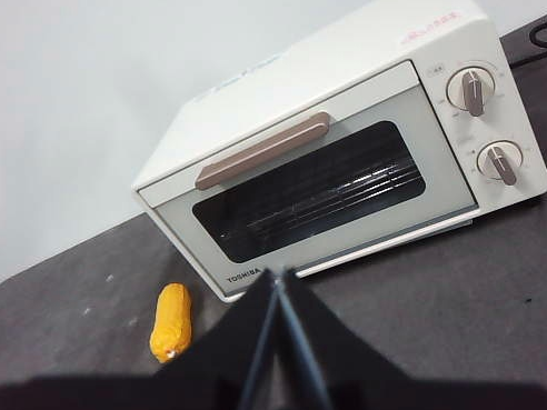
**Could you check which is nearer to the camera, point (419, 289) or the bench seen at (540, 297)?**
Of point (419, 289) and the bench seen at (540, 297), the camera is closer to the bench seen at (540, 297).

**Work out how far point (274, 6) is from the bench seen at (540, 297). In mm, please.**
The distance separating point (274, 6) and the bench seen at (540, 297) is roughly 583 millimetres.

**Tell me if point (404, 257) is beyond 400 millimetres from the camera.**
Yes

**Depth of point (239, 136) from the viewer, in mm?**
Point (239, 136) appears at a camera distance of 452 millimetres.

